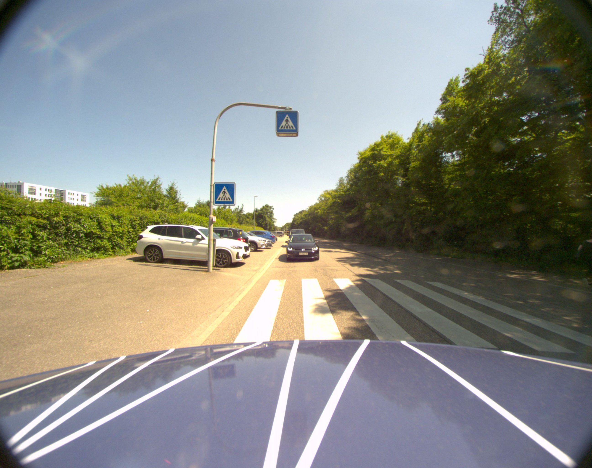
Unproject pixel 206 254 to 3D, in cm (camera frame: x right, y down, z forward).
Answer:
(-368, 72, 842)

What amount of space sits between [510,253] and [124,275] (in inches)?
665

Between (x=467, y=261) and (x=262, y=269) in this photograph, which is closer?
(x=262, y=269)

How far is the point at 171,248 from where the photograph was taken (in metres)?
8.45

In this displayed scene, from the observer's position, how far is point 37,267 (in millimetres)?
6403

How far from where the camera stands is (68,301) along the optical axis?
14.4 ft

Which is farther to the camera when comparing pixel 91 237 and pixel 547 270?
pixel 547 270

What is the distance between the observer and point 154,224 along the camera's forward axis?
12415 mm

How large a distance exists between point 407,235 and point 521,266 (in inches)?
443

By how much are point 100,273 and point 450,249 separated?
17814 mm

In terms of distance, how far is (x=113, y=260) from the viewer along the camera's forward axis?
909cm

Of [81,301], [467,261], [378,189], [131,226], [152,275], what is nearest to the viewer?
[81,301]

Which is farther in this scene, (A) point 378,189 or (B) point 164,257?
(A) point 378,189

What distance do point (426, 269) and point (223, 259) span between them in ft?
30.6

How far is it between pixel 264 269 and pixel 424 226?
14354 mm

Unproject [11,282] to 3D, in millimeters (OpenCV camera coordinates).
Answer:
(-7457, 1209, 5434)

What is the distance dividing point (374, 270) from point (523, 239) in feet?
26.8

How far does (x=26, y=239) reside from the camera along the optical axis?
623cm

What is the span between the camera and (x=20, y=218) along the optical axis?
251 inches

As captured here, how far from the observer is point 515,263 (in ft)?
33.1

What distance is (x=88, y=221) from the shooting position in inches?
328

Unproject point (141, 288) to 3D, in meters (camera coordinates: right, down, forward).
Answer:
(-4.21, 1.41, 5.61)

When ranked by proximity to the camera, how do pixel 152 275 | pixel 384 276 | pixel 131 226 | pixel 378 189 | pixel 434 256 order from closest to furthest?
pixel 152 275
pixel 384 276
pixel 131 226
pixel 434 256
pixel 378 189
